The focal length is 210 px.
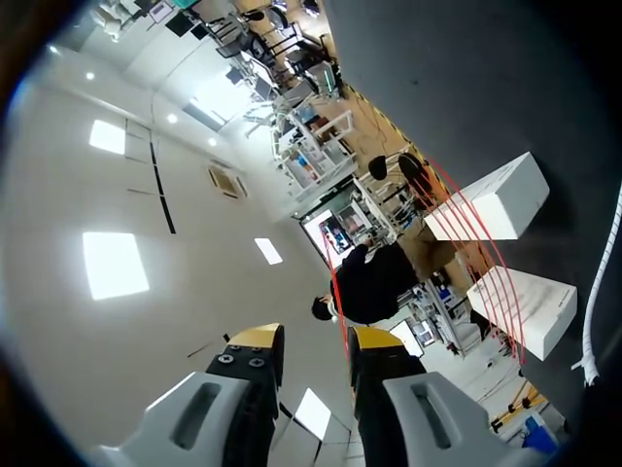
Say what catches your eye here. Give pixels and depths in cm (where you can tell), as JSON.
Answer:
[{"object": "blocks", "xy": [501, 199]}, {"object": "tape", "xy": [473, 210], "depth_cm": 20.9}]

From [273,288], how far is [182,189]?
2.139 meters

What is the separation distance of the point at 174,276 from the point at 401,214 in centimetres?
309.8

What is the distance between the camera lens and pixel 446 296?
11.455 ft

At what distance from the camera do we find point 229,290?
7.533 ft

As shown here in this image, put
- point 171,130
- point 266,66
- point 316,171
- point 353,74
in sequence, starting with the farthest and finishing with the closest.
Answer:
1. point 316,171
2. point 171,130
3. point 266,66
4. point 353,74

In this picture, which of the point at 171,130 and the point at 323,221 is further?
the point at 171,130

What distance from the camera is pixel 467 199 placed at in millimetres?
223

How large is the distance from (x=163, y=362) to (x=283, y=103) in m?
3.071

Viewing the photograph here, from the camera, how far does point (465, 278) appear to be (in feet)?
8.283

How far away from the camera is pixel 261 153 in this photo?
4.990m

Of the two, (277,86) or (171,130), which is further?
(171,130)

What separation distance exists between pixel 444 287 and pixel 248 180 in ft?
17.329

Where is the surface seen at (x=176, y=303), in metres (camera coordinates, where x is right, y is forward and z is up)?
(-1.285, 1.495, -0.594)

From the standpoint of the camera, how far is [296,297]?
375.7 cm

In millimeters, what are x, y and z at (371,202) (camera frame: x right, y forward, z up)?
(524, 1869, 335)

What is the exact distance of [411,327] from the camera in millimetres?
2194

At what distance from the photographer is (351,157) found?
4116 mm
